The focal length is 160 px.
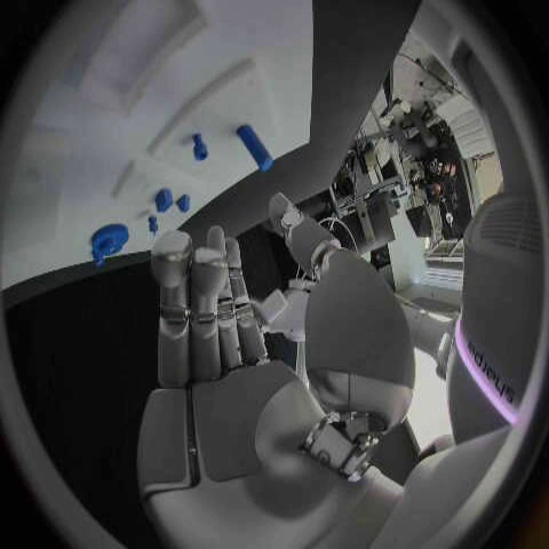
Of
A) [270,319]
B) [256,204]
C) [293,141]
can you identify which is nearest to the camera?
[293,141]

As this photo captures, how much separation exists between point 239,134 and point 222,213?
25.5 centimetres

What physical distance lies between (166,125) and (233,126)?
6.6 cm

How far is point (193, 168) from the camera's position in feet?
0.512

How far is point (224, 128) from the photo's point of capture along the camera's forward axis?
0.404 feet

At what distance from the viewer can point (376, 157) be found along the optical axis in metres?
1.044

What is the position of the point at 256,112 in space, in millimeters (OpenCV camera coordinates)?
(-14, -129, 122)

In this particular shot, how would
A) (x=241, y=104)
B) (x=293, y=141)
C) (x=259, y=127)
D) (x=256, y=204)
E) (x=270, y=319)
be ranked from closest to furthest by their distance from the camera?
(x=241, y=104) → (x=259, y=127) → (x=293, y=141) → (x=270, y=319) → (x=256, y=204)

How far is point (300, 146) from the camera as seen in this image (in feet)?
0.745

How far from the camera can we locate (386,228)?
1109 mm

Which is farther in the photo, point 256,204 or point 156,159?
point 256,204

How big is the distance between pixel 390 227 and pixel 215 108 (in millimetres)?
1520

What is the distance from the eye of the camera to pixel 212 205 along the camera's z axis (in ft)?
0.975

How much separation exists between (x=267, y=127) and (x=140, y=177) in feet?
0.488

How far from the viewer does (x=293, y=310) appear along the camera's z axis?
327mm

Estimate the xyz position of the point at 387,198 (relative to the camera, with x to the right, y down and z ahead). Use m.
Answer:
(1.114, -0.577, 1.154)

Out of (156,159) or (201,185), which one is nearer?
(156,159)

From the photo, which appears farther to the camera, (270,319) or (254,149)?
(270,319)

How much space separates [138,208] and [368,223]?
4.469 feet

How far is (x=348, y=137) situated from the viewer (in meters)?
0.236

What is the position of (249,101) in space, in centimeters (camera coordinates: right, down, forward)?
(-1.8, -12.4, 10.5)

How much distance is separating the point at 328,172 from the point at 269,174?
22.9 centimetres

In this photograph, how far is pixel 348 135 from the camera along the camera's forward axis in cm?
22.8
